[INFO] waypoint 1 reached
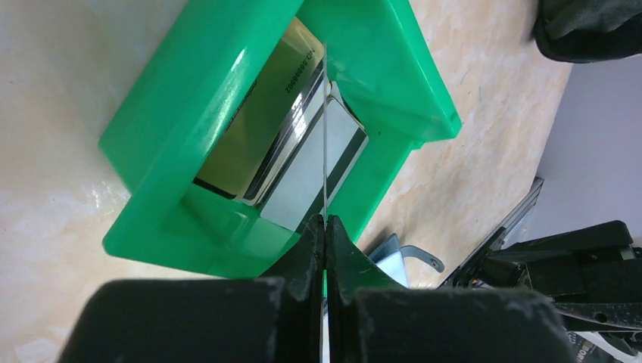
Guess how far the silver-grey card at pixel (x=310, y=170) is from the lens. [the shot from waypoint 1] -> 21.1 centimetres
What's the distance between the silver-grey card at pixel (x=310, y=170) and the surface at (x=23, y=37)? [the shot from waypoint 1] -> 14.3 centimetres
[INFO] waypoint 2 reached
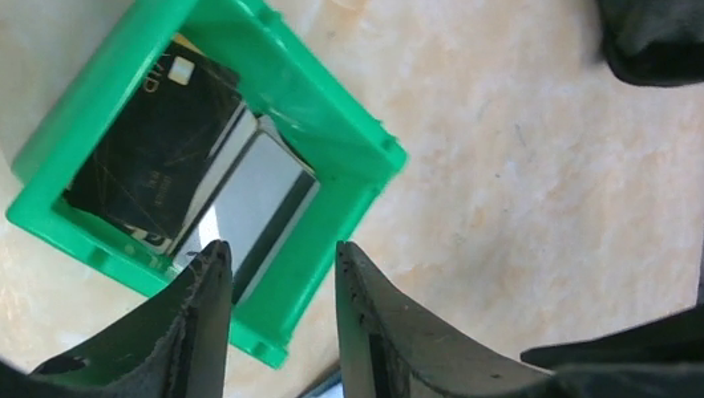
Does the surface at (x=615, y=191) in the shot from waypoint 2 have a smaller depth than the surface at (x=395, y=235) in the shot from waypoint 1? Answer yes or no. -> no
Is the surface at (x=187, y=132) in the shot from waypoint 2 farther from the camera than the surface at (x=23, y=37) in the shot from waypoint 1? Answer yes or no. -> yes
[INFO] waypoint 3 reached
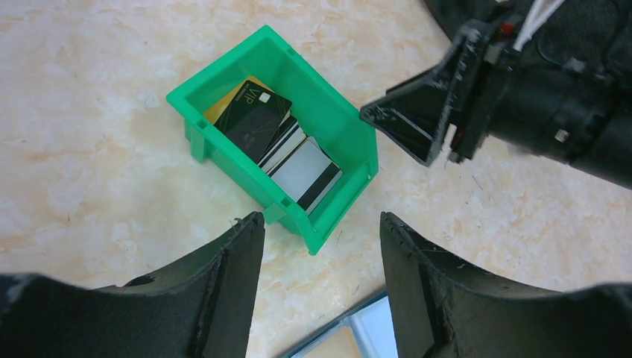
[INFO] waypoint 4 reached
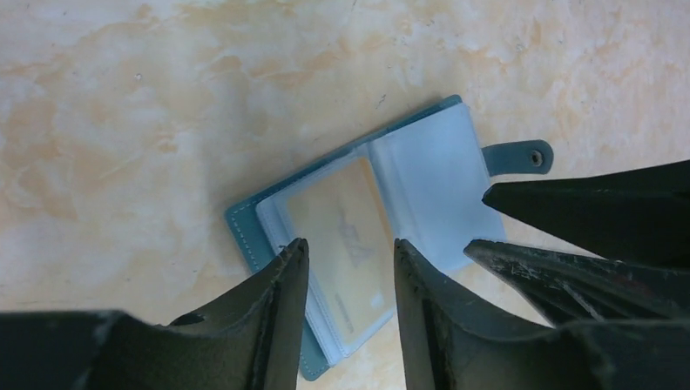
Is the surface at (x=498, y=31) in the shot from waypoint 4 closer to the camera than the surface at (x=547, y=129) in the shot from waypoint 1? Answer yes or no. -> yes
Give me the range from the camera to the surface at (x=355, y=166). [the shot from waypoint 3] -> 33.8 centimetres
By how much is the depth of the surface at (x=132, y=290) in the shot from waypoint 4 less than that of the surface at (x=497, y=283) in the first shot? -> 43.1 centimetres
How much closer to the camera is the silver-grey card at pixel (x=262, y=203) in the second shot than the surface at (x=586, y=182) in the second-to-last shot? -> 22.2 centimetres
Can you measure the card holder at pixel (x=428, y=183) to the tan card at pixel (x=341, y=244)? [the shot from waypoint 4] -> 6.3 centimetres
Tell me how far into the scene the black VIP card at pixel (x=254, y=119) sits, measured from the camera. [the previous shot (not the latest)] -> 31.8 centimetres
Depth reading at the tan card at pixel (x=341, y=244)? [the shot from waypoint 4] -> 19.2 centimetres
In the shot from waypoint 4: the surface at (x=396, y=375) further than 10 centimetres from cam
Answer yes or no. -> yes
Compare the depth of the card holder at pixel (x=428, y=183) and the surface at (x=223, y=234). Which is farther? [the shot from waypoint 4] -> the card holder at pixel (x=428, y=183)
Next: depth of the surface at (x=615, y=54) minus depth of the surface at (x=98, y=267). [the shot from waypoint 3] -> 11.4 centimetres
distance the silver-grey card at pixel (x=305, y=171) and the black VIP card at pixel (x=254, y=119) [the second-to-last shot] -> 7.4 centimetres
